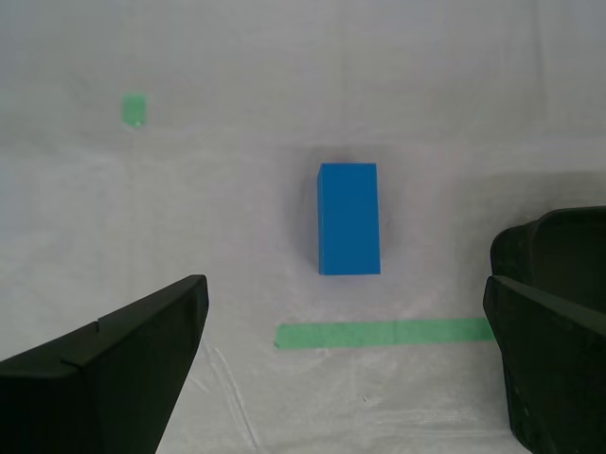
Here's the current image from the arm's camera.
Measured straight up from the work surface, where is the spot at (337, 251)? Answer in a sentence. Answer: Its height is 38 mm.
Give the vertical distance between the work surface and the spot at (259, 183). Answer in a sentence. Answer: Its height is 0 mm.
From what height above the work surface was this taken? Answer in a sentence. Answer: The camera is at 292 mm.
